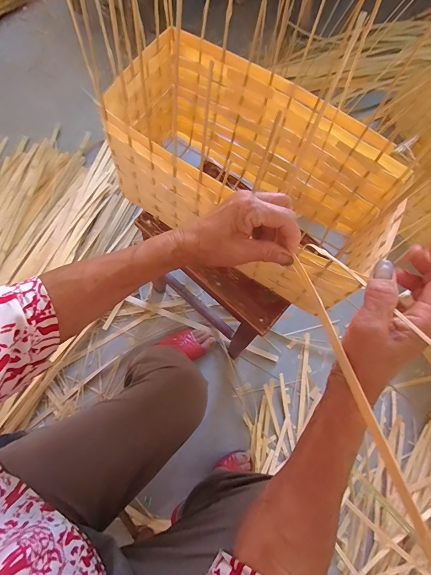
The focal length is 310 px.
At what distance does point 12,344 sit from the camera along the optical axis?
11.26 inches

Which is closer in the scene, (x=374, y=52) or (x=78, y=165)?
(x=78, y=165)

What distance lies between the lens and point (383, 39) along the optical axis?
1.28 meters

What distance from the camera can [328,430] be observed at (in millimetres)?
271

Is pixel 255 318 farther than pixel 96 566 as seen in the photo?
Yes

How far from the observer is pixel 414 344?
0.824ft

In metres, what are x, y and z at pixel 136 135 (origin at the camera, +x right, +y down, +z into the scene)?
(-0.105, -0.201, 0.408)

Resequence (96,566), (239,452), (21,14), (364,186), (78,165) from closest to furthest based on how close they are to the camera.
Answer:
(96,566) < (364,186) < (239,452) < (78,165) < (21,14)

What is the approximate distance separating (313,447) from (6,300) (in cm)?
31.0

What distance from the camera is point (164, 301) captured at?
918 millimetres

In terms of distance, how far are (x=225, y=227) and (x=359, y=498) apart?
846mm

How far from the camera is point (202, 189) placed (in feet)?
1.33

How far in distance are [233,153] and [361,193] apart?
0.25 metres

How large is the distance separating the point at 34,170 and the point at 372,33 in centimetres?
144.0

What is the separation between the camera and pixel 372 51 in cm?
131.6

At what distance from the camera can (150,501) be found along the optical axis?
2.447 ft

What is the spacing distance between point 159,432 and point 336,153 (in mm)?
484

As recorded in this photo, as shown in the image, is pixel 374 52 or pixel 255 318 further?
pixel 374 52

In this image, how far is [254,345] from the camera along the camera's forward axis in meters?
0.90

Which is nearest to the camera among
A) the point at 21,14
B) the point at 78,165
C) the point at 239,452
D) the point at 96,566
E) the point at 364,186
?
the point at 96,566

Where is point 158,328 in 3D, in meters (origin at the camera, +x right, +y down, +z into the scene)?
(-0.163, 0.119, 0.890)

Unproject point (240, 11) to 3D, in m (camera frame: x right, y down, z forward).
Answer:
(0.118, -1.278, 1.431)

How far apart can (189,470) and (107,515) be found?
435 millimetres
